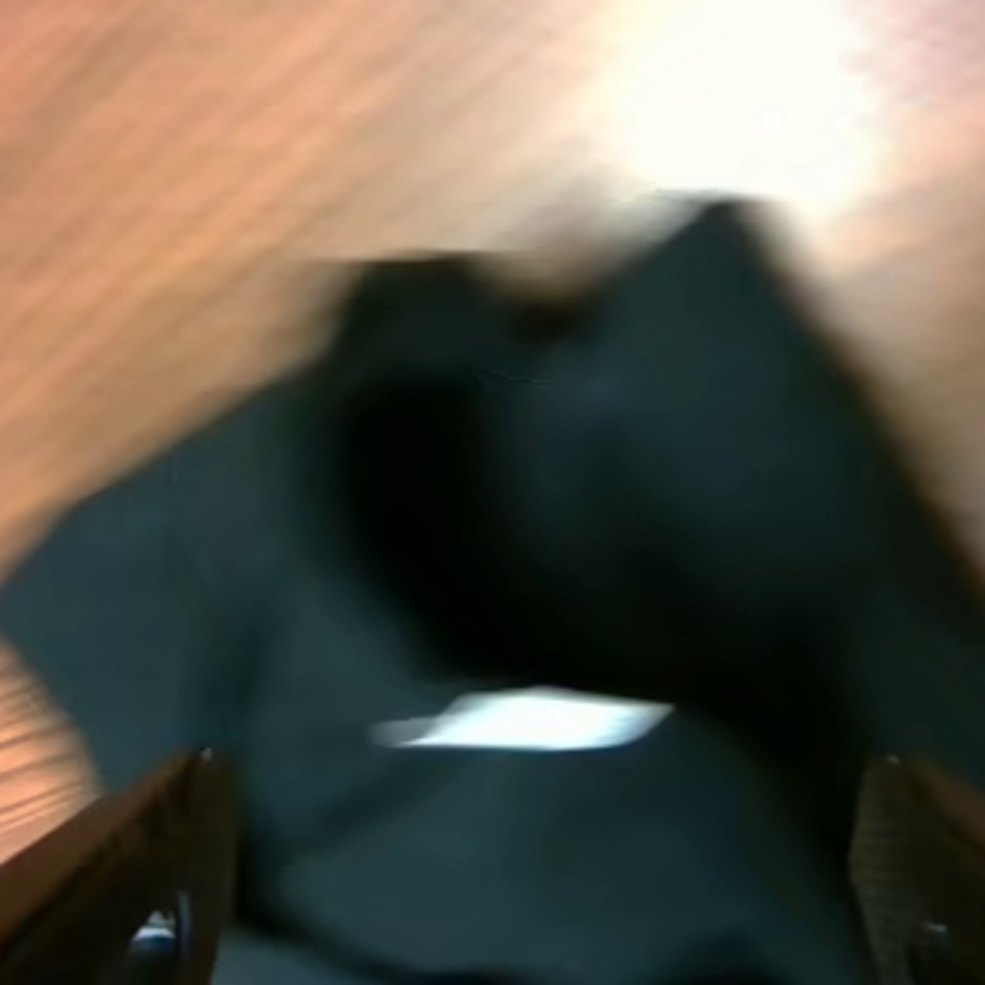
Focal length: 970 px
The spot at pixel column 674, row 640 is 21 millimetres above the tabletop.
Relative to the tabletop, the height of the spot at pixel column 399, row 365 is 17 millimetres.
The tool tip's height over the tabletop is 119 millimetres.
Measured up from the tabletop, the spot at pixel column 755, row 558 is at 18 millimetres.
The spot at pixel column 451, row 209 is 0 millimetres above the tabletop.
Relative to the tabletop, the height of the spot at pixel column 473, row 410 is 19 millimetres.
